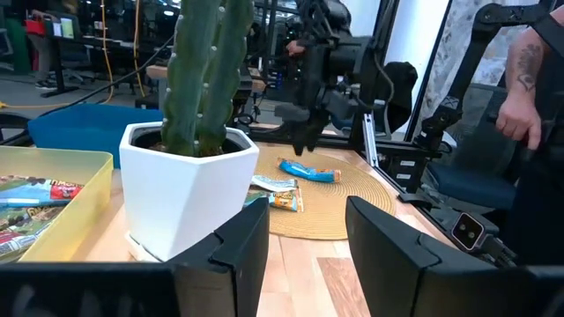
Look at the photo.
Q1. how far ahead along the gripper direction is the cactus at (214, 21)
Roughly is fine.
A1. Approximately 17 centimeters.

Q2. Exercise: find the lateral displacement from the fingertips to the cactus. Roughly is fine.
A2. Roughly 7 centimeters left for the cactus.

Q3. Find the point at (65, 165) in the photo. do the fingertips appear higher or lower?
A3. In the photo, the fingertips appear lower than the point at (65, 165).

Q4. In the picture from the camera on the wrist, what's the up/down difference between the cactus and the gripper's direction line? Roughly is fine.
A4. 8 centimeters up relative to the gripper axis.

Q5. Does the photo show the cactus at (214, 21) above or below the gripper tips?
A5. In the photo, the cactus at (214, 21) is above the gripper tips.

